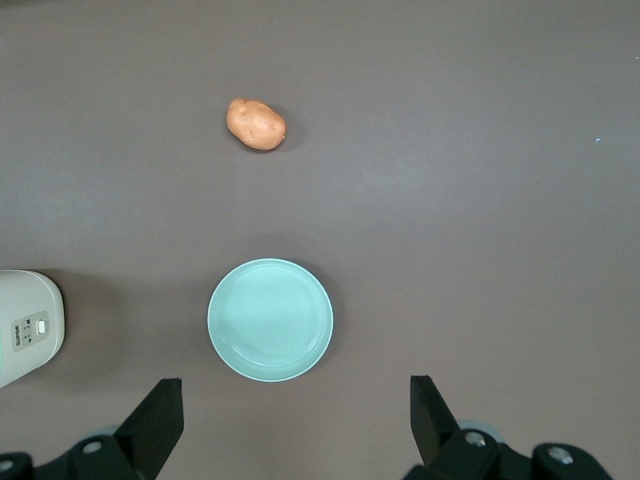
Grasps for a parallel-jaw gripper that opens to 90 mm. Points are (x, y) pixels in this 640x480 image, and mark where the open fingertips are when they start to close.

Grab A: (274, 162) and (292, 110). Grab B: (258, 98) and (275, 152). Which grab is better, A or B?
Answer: B

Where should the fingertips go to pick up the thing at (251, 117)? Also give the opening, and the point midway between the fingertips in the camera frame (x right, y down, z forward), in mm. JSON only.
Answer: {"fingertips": [[248, 153], [264, 99]], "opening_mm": 87, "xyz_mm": [-105, -177, 599]}

